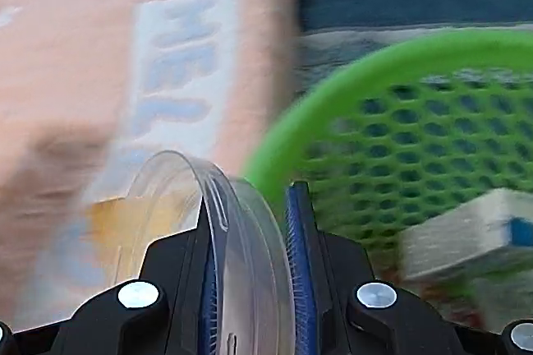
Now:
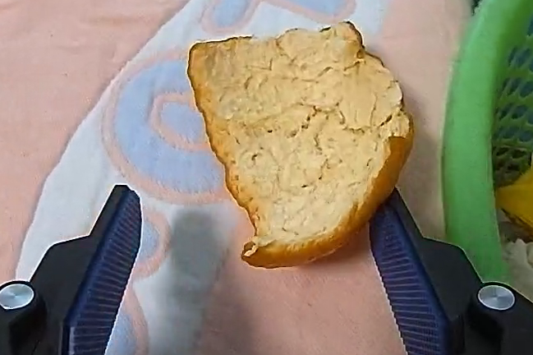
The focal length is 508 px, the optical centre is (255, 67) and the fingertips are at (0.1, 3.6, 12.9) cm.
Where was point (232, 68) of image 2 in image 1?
[117, 217]
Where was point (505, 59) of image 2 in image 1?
[301, 178]
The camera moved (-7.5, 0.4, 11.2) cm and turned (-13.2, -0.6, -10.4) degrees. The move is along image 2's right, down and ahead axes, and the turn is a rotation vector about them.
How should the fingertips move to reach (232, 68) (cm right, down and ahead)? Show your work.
Same point in image 1: (117, 217)
Lens distortion: too large to triangulate
Depth ≈ 14.8 cm
Right of the camera = (x − centre x) × depth / focal length = (232 − 255) × 14.8 / 508 = -0.7 cm
Down from the camera = (y − centre y) × depth / focal length = (68 − 67) × 14.8 / 508 = 0.0 cm
Offset = (right, down, depth) − fingertips = (-0.7, 0.0, 14.8) − (0.1, 3.6, 12.9) = (-0.8, -3.6, 1.9) cm
Is that point where the fingertips would close? no
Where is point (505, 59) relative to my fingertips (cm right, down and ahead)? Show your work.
Same point in image 1: (301, 178)
Lens distortion: too large to triangulate
Depth ≈ 14.6 cm
Right of the camera ≈ 7.9 cm
Down from the camera ≈ -0.3 cm
Offset = (right, down, depth) − fingertips = (7.9, -0.3, 14.6) − (0.1, 3.6, 12.9) = (7.8, -3.9, 1.7) cm
Is that point where the fingertips would close? no
